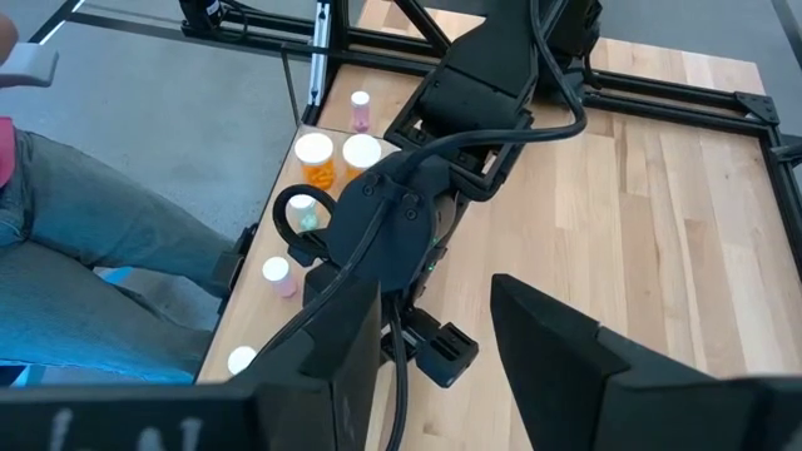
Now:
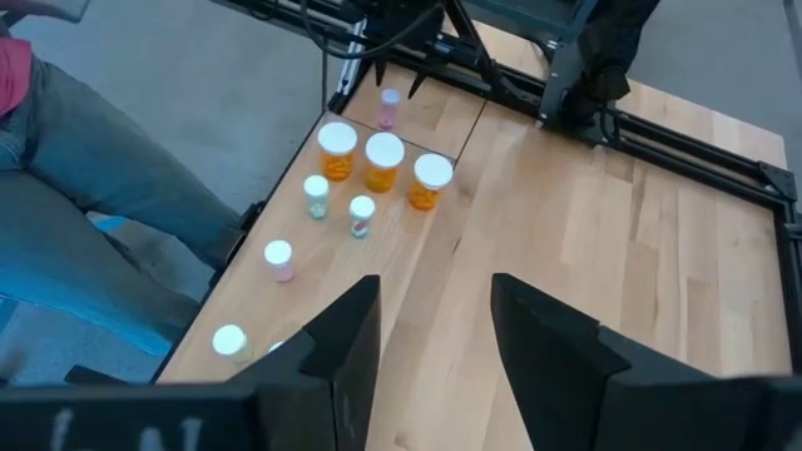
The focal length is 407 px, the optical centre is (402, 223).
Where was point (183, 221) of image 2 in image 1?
[187, 258]
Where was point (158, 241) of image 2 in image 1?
[168, 283]
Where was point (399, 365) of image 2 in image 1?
hidden
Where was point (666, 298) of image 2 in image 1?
[665, 243]
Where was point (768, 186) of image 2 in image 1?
[748, 114]
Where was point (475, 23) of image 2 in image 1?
[431, 11]
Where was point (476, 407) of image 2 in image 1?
[497, 383]
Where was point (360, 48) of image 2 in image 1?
[322, 57]
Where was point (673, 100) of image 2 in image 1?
[640, 48]
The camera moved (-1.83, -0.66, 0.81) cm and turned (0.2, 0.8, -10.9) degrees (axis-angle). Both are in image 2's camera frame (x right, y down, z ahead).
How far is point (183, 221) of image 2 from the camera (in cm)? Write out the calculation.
Same point in image 1: (187, 258)
Lens distortion: small
With the camera's turn undone = (187, 258) rotated by (-0.2, -0.8, 10.9) degrees = (177, 218)
Shift in x = 177 - 183 = -6 px, too small to triangulate
Estimated depth ≈ 86.1 cm
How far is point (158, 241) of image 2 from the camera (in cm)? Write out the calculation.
Same point in image 1: (168, 283)
Lens distortion: small
With the camera's turn undone = (168, 283) rotated by (-0.2, -0.8, 10.9) degrees = (153, 239)
Shift in x = 153 - 158 = -5 px, too small to triangulate
Estimated depth ≈ 131.0 cm
